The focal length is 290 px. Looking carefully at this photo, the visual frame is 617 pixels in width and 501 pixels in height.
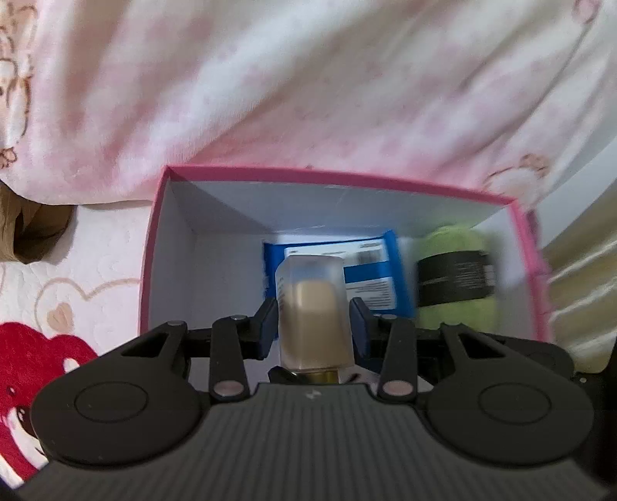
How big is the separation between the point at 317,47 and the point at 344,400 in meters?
0.169

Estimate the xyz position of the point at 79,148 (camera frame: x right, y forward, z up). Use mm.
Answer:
(-164, 146, 64)

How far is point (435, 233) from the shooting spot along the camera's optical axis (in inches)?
9.56

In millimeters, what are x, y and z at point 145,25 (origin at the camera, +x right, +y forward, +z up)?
(-93, 107, 120)

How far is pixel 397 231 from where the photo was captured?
26.0 cm

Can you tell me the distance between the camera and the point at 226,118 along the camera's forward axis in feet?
0.549

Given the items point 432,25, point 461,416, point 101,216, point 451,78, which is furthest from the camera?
point 101,216

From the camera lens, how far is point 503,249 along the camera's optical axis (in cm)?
22.5

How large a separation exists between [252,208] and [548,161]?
291mm

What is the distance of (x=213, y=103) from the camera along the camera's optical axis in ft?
0.519

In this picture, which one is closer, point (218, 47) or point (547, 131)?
point (218, 47)

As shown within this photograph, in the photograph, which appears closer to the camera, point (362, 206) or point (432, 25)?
point (432, 25)

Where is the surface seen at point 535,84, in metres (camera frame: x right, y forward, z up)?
(0.174, 0.147, 0.121)

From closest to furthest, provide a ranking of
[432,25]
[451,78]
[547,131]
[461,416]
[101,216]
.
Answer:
1. [461,416]
2. [432,25]
3. [451,78]
4. [547,131]
5. [101,216]

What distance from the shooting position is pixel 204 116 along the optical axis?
0.536 feet

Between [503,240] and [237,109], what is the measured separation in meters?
0.248

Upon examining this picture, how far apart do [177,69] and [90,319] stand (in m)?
0.222

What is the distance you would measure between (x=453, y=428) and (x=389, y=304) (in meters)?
0.202

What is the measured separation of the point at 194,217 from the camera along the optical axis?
0.214 metres

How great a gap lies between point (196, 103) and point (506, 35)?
0.712ft

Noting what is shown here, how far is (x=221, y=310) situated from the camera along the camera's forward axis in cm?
23.0

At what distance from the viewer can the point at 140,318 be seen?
4.83 inches
